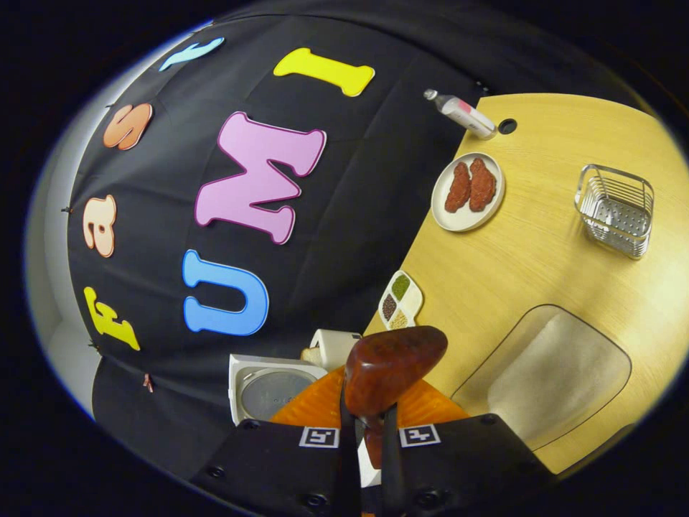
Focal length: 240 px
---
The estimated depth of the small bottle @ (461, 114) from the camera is 13.3 inches.
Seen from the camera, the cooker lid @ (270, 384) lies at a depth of 15.2 inches.
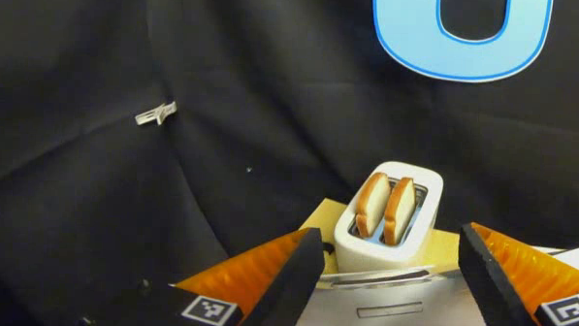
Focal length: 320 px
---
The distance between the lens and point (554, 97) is 13.4 inches.
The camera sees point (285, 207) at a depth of 33.7 inches.
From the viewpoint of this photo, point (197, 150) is 31.7 inches away.
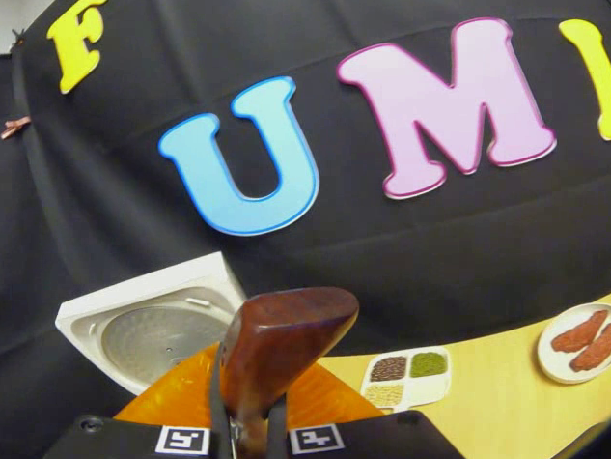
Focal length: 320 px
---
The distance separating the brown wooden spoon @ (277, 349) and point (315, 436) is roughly 1.4 inches.
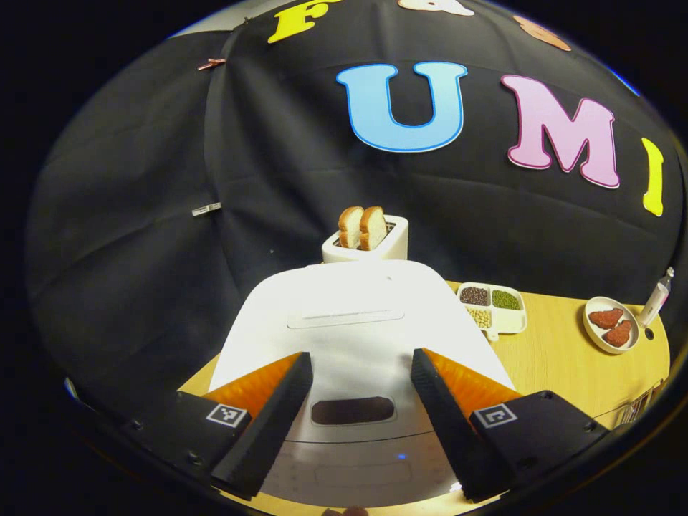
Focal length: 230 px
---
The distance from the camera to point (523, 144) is 13.4 inches.
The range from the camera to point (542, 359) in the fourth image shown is 10.0 inches.
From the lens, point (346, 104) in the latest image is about 18.6 inches away.
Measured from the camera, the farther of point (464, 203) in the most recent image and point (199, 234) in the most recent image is point (199, 234) in the most recent image.
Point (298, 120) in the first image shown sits 20.0 inches from the camera.
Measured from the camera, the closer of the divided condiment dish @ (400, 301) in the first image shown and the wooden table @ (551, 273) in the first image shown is the wooden table.
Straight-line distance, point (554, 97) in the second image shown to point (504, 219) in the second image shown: 12.6 inches.
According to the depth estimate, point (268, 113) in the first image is 19.0 inches from the camera.
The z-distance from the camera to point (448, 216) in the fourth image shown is 20.1 inches.
